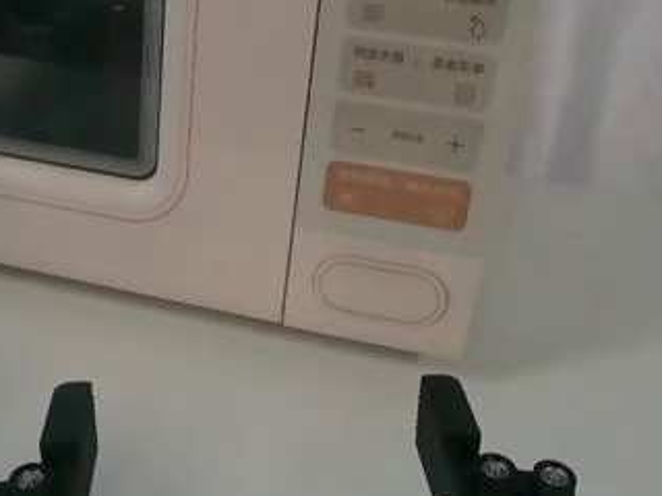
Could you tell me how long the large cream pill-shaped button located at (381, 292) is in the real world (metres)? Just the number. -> 0.056
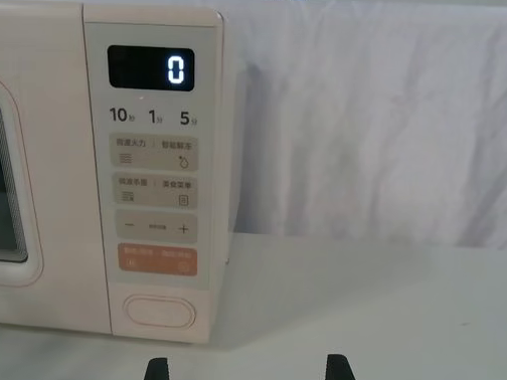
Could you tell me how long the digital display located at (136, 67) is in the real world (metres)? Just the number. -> 0.051
